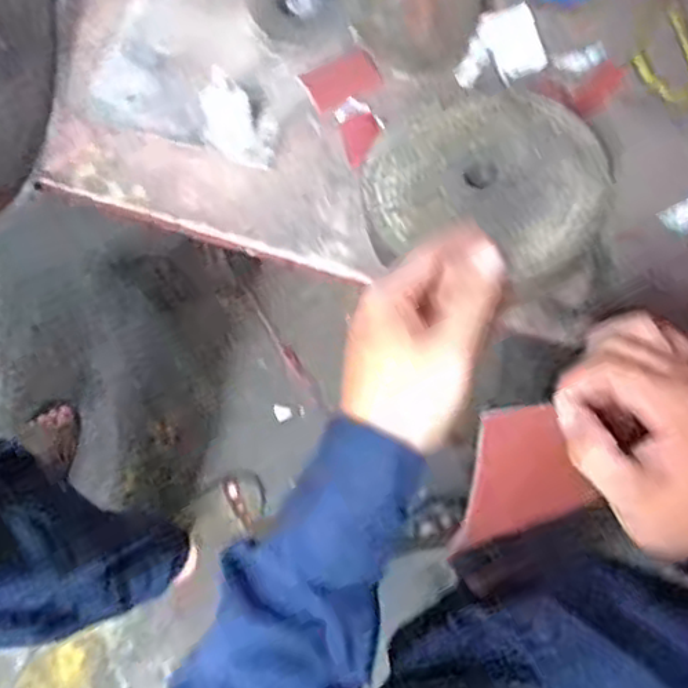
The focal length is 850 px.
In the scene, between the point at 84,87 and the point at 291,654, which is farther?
the point at 84,87

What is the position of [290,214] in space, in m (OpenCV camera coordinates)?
(-0.042, -0.101, 0.641)

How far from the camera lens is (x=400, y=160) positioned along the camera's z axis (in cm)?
59.9

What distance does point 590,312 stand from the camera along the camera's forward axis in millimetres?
617

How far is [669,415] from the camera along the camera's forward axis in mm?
424

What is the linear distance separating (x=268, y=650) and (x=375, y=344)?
145 mm

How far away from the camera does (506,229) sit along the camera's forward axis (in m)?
0.560

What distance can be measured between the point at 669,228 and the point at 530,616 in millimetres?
328

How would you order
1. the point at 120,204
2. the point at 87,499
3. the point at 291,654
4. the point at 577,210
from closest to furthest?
the point at 291,654 < the point at 577,210 < the point at 120,204 < the point at 87,499

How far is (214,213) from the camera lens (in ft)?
2.102

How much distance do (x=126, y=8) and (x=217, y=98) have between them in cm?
16.4

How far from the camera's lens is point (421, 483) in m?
0.406

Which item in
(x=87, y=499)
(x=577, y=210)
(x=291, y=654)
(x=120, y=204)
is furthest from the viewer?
(x=87, y=499)

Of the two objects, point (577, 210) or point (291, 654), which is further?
point (577, 210)

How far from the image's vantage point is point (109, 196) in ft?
2.108

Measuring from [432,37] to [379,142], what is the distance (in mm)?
91

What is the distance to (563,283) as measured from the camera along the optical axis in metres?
0.614

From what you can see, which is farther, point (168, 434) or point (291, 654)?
point (168, 434)

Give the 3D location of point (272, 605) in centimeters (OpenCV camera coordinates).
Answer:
(-3.2, 11.1, 38.1)

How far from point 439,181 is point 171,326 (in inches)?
43.59

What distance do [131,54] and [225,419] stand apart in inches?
37.41

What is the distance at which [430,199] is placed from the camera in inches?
22.90

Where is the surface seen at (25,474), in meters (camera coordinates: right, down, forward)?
(-0.305, 0.122, 0.816)
